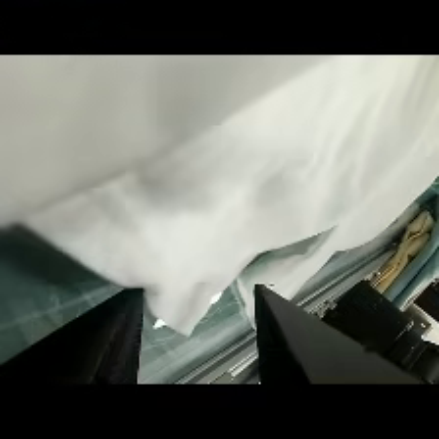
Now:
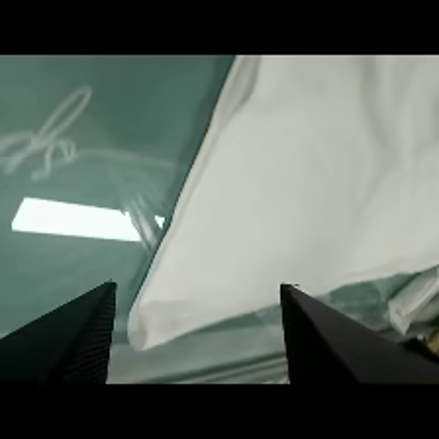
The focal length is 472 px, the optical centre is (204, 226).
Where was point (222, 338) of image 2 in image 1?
out of view
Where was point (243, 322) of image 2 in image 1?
out of view
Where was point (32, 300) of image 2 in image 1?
out of view
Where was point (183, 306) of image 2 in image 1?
out of view
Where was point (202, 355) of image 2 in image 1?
out of view
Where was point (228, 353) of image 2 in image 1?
out of view
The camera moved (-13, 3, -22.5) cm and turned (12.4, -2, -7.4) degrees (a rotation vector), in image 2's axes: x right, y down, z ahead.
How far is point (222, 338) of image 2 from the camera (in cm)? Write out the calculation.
Match in image 1: out of view, so can't triangulate
Depth ≈ 39.0 cm
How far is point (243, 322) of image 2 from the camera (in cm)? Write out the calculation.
Match in image 1: out of view, so can't triangulate
Depth ≈ 39.4 cm
